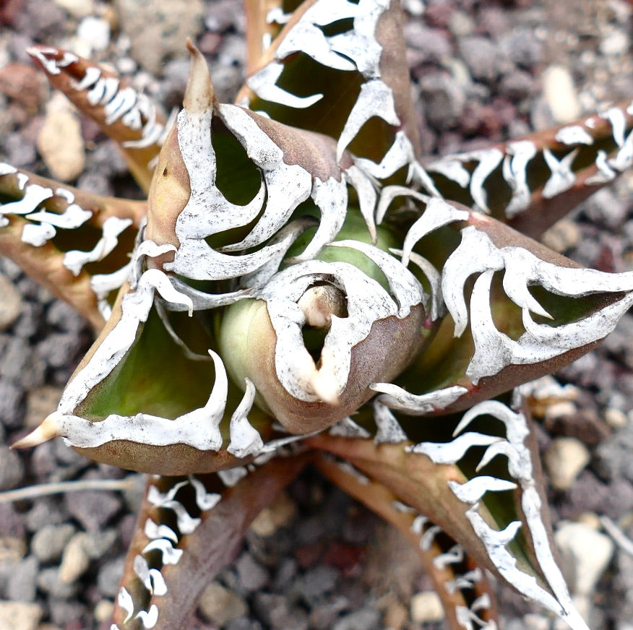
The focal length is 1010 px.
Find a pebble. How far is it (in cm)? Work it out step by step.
Location: (61, 141)
Edge pixels: (56, 95), (66, 180)
Apparent span = √((66 - 56)² + (180 - 95)²) = 86 px
Physical span ≈ 2.5 cm
Distance = focal length · physical span / apparent span = 1010 · 2.5 / 86 = 29.4 cm
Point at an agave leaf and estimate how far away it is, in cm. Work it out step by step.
Location: (109, 107)
Edge pixels: (34, 46), (157, 153)
Apparent span = √((157 - 34)² + (153 - 46)²) = 163 px
Physical span ≈ 4.0 cm
Distance = focal length · physical span / apparent span = 1010 · 4.0 / 163 = 24.8 cm
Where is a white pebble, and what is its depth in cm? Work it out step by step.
Location: (582, 555)
Edge pixels: (579, 523), (587, 594)
Apparent span = √((587 - 579)² + (594 - 523)²) = 71 px
Physical span ≈ 2.0 cm
Distance = focal length · physical span / apparent span = 1010 · 2.0 / 71 = 28.5 cm
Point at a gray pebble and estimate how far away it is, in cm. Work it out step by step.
Location: (92, 508)
Edge pixels: (66, 506), (120, 508)
Apparent span = √((120 - 66)² + (508 - 506)²) = 54 px
Physical span ≈ 1.5 cm
Distance = focal length · physical span / apparent span = 1010 · 1.5 / 54 = 28.1 cm
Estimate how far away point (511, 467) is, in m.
0.213
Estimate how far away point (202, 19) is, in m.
0.312
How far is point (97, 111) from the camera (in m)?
0.244
